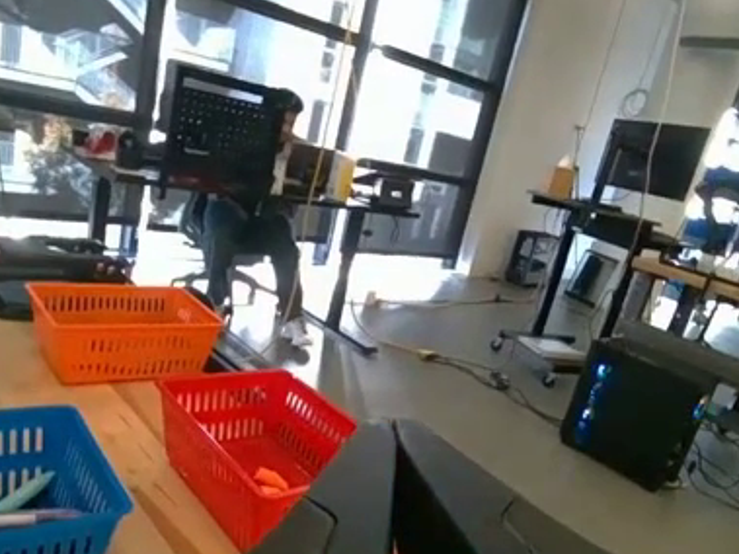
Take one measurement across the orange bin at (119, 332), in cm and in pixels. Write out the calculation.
True size ≈ 15.3 cm
Edge pixels: (36, 333), (217, 333)
Size in pixels = 217 − 36 = 181 px
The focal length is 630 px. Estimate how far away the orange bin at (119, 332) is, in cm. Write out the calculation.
Depth = focal length × true size ÷ size in pixels = 630 × 15.3 ÷ 181 = 53.3 cm
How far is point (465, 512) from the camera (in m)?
0.071
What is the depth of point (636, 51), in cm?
469.9
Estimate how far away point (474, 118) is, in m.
5.189
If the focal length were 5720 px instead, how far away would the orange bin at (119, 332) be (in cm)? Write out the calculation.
Depth = focal length × true size ÷ size in pixels = 5720 × 15.3 ÷ 181 = 483.5 cm
